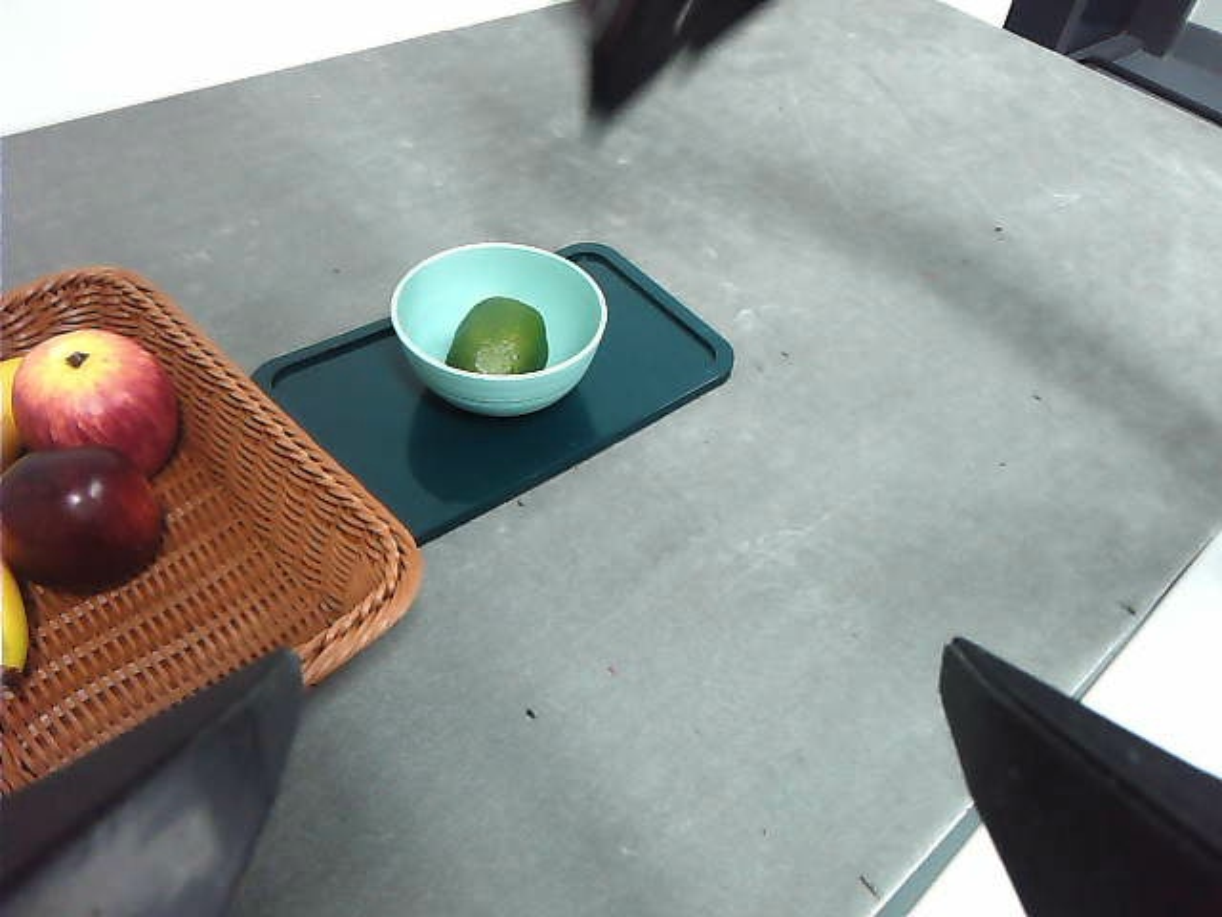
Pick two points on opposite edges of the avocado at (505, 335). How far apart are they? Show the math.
Real size ≈ 5.3 cm
Edges: (455, 332), (546, 338)
Apparent size = √((546 − 455)² + (338 − 332)²) = 91 px
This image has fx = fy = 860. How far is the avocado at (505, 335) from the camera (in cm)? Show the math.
Distance = focal length × real size ÷ apparent size = 860 × 5.3 ÷ 91 = 50.1 cm
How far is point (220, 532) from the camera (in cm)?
43.6
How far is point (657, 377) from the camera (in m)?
0.552
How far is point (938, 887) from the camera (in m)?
0.363
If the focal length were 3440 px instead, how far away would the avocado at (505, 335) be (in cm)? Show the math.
Distance = focal length × real size ÷ apparent size = 3440 × 5.3 ÷ 91 = 200.4 cm
